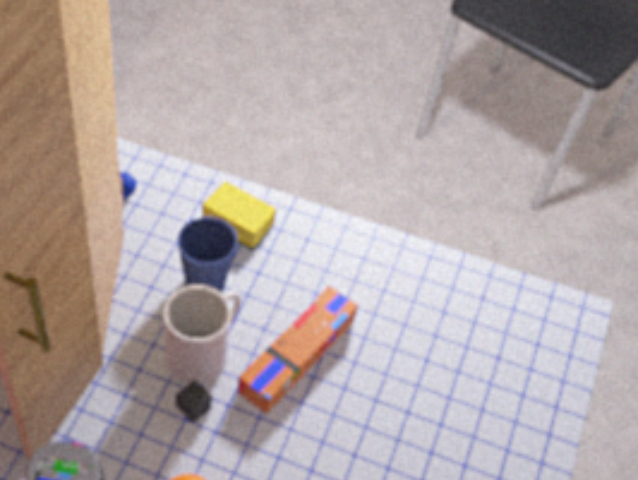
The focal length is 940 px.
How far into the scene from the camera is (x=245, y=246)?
1343mm

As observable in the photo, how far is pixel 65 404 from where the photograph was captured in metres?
1.121

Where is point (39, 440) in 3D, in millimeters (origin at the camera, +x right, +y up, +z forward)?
(-332, -239, 1084)

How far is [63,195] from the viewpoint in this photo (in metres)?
0.893

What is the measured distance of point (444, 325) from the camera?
4.286ft

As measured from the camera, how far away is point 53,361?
103.1cm

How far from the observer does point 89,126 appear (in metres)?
0.965

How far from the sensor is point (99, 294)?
3.712ft

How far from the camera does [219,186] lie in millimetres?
1360
